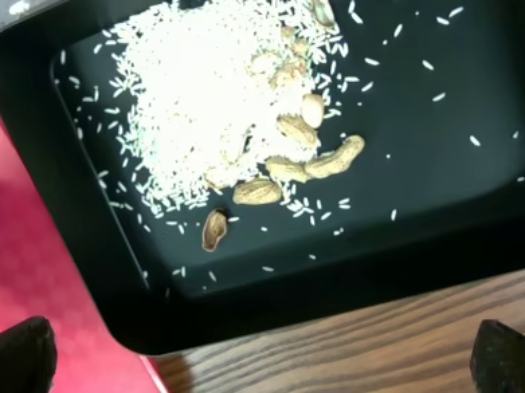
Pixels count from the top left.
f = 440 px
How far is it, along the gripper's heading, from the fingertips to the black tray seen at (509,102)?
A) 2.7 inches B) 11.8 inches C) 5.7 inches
C)

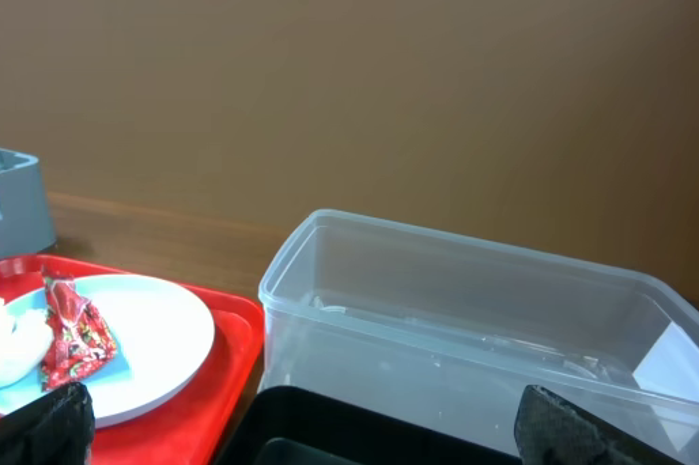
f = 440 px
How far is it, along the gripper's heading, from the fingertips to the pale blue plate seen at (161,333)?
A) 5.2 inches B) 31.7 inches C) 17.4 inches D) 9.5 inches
D)

